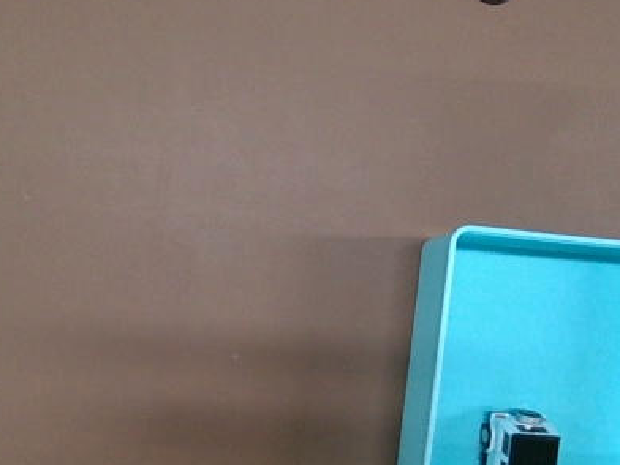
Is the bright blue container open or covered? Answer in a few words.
Open at the top
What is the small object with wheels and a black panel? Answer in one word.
Car
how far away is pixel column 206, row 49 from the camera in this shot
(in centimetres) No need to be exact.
Roughly 55 centimeters.
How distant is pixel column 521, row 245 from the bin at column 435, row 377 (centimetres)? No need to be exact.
Roughly 17 centimeters.
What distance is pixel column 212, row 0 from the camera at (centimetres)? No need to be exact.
Roughly 55 centimeters.
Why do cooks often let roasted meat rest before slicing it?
Resting helps the meat keep more of its juices when it is cut.
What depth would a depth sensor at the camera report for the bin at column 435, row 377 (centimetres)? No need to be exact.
Roughly 47 centimeters.
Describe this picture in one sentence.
A small white and black toy vehicle sits in a bright blue tray on a plain brown surface.
